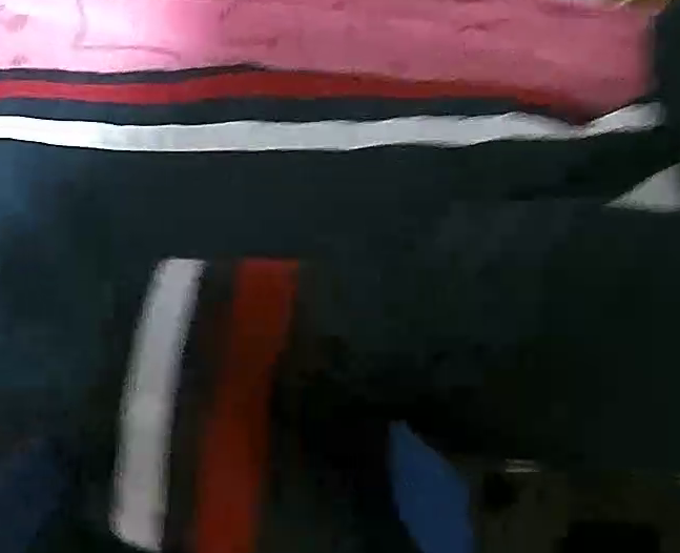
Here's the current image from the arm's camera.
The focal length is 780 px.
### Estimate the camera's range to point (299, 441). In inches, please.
6.2

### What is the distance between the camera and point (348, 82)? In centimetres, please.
24.2

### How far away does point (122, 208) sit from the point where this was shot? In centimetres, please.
21.0

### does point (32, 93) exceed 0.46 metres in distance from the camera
no

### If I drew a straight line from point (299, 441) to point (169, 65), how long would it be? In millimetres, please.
141

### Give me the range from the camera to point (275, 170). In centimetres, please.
21.8

